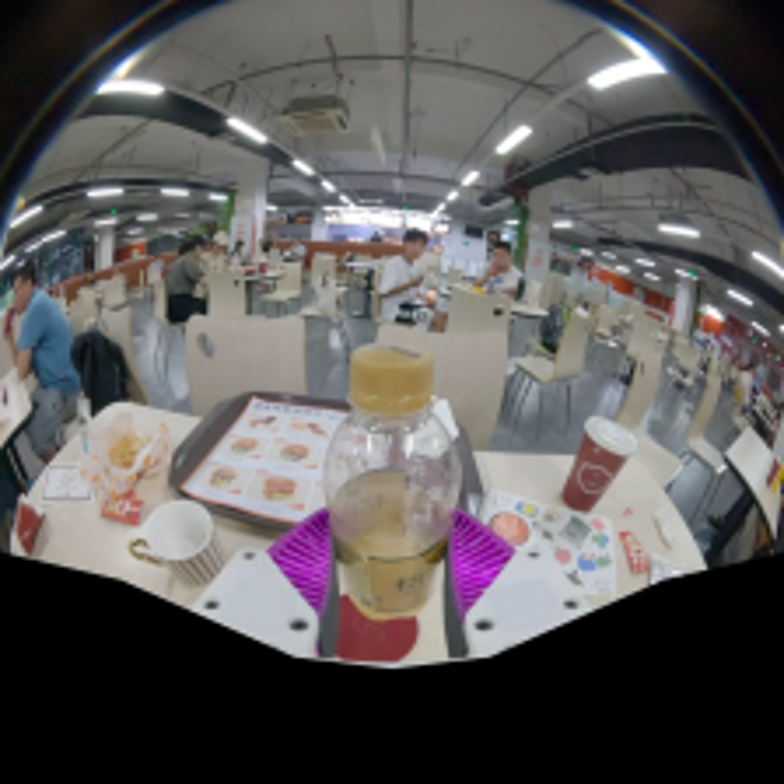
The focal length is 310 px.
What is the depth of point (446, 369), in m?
0.720
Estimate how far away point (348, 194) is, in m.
6.500
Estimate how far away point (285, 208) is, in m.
6.419
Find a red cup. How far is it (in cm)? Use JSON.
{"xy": [607, 449], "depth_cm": 31.7}
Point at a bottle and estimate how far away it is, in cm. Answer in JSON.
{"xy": [393, 474], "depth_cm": 9.1}
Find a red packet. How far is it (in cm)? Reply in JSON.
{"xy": [631, 540], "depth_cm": 29.9}
